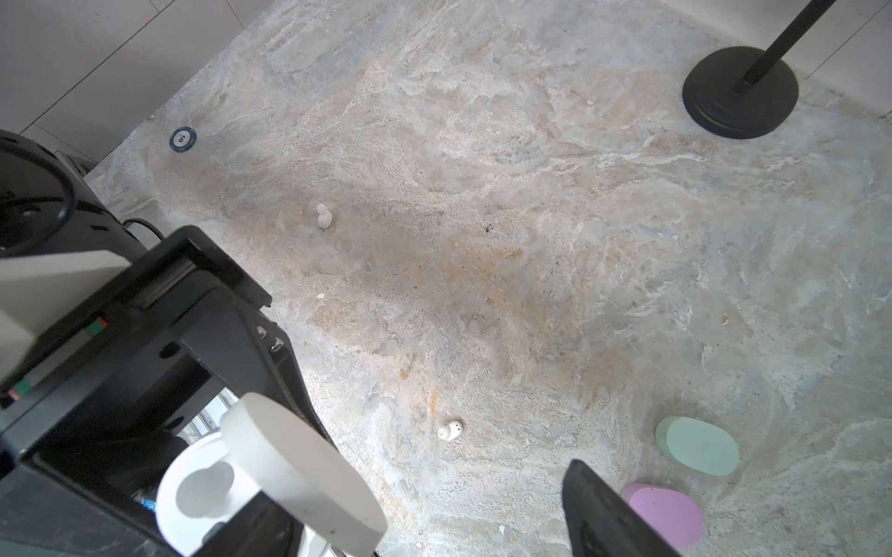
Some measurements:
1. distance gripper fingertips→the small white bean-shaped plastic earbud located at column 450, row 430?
9in
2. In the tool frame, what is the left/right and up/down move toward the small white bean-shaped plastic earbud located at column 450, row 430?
1in right, 7in down
